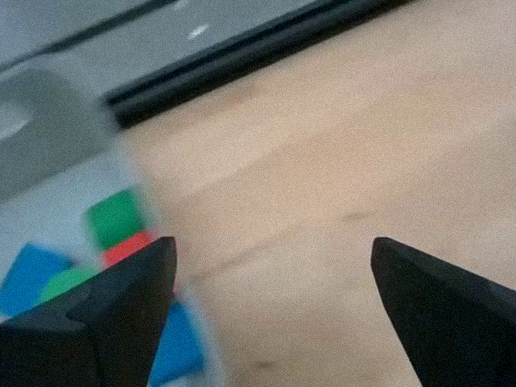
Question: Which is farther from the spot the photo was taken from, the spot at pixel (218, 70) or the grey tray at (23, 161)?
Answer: the spot at pixel (218, 70)

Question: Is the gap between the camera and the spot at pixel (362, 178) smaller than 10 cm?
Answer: no

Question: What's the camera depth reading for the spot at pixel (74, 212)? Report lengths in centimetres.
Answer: about 22.0 cm

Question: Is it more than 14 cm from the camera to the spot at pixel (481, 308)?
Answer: no

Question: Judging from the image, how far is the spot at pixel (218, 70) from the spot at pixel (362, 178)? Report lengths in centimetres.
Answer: about 12.0 cm

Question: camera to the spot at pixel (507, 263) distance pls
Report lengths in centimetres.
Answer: about 19.8 cm

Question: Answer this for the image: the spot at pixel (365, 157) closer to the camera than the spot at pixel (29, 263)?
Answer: no

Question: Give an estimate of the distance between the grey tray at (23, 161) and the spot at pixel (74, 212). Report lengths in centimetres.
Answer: about 4.3 cm

